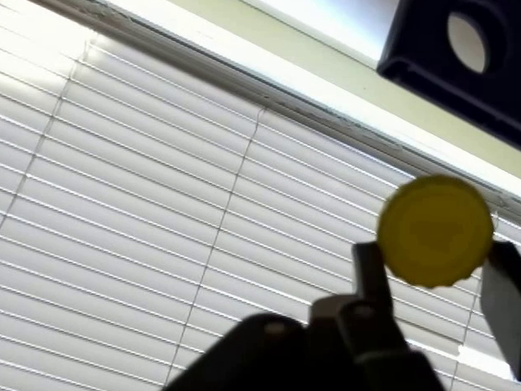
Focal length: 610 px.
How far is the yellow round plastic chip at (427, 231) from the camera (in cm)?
15.9
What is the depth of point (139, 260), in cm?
61.1
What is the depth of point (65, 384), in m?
0.573
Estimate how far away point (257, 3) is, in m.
0.691
